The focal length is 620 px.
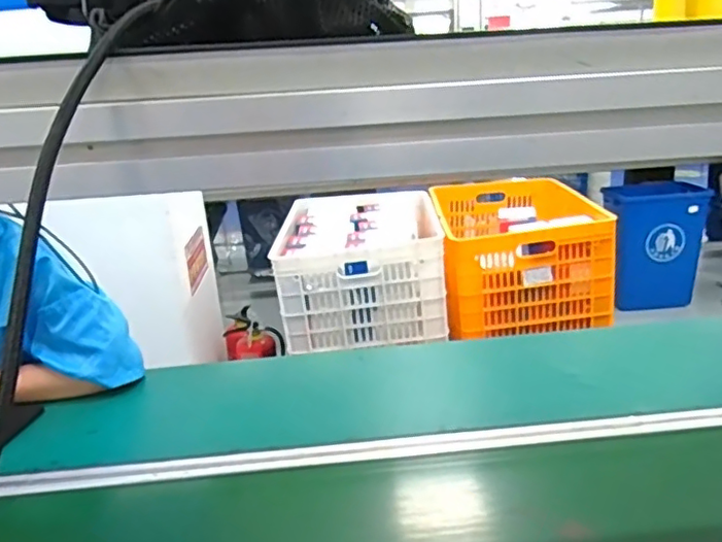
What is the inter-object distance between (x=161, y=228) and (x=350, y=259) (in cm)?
50.1

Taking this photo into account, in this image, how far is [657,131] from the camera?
28.1 cm

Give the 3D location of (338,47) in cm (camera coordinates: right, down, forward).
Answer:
(-1.0, -9.7, 26.8)

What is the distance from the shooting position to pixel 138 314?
5.427 ft

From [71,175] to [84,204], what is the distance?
4.203 feet

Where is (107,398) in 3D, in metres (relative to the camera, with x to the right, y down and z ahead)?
(-0.407, 0.204, 0.991)

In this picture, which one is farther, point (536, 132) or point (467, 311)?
point (467, 311)

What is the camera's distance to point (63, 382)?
1.043m

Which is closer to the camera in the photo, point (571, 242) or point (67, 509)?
point (67, 509)

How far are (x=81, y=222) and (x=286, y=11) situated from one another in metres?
1.277

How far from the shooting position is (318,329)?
164.6 cm

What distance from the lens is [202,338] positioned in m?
1.871

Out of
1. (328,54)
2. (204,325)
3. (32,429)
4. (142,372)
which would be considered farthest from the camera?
(204,325)

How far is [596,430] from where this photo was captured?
0.831 meters

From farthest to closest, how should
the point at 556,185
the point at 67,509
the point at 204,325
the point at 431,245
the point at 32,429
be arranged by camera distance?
the point at 556,185 → the point at 204,325 → the point at 431,245 → the point at 32,429 → the point at 67,509

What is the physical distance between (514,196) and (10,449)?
5.824 feet

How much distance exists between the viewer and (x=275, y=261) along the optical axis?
158.9 centimetres

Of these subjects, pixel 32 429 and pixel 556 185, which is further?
pixel 556 185

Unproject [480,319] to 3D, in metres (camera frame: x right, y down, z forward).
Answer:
(0.336, 0.138, 1.737)

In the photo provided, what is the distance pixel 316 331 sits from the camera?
1648mm

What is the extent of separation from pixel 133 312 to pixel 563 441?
120.4 centimetres

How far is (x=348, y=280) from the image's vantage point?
1.606 m

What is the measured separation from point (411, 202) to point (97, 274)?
1.009m
